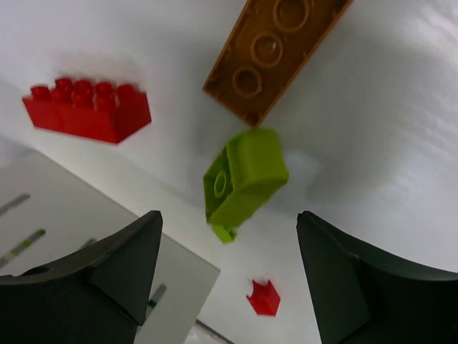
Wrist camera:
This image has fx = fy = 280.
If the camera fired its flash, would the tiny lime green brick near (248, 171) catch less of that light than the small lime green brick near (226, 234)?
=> no
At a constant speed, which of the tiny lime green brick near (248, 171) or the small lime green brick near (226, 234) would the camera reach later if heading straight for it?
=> the small lime green brick
